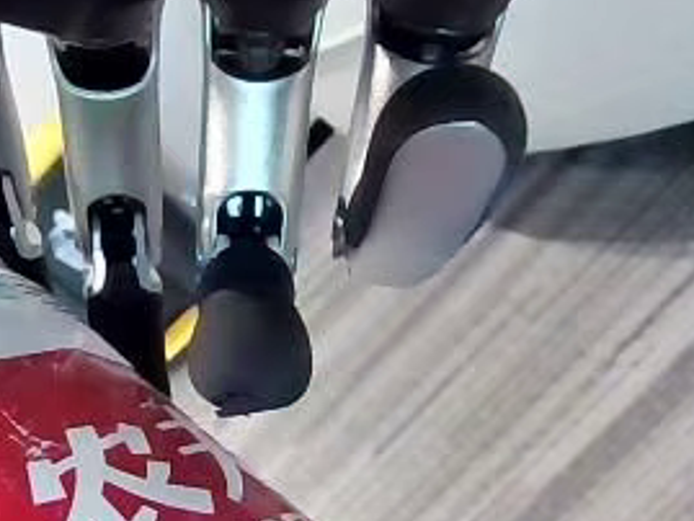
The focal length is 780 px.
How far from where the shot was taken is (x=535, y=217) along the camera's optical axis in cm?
79.7

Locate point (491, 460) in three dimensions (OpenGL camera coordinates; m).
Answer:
(0.101, -0.144, -0.589)

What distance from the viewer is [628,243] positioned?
686 mm

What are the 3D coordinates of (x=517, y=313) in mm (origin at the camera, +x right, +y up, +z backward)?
(136, -46, -704)

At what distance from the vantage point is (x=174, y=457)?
0.279 feet

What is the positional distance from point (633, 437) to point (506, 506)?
8.7 centimetres

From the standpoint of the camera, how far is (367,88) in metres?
0.120

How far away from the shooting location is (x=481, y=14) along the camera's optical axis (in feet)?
0.344

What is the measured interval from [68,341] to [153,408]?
1.5cm

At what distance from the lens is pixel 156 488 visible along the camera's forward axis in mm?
80

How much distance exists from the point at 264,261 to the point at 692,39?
329mm

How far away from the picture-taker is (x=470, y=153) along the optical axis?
116 mm

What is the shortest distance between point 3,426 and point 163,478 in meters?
0.019

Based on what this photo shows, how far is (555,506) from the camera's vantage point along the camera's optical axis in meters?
0.525

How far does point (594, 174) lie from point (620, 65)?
36.7 cm

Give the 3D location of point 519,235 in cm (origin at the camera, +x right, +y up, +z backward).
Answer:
(15.2, 1.9, -79.4)

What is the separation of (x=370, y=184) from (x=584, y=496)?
0.450m

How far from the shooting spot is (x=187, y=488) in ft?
0.269
